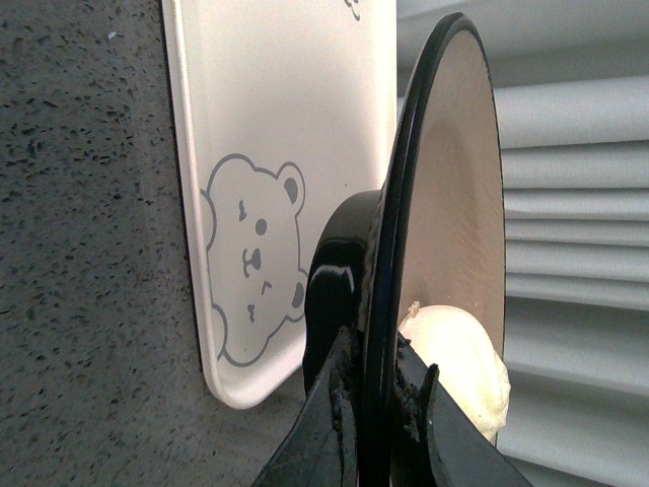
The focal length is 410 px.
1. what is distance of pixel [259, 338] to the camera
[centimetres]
22.5 centimetres.
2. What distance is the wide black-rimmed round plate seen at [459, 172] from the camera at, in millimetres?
191 millimetres.
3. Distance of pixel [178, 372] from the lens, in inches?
7.0 inches.
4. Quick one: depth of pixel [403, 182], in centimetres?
7.9 centimetres.
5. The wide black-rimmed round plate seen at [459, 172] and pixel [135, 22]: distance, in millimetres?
149 millimetres.
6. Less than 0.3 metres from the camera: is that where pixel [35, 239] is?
Yes.
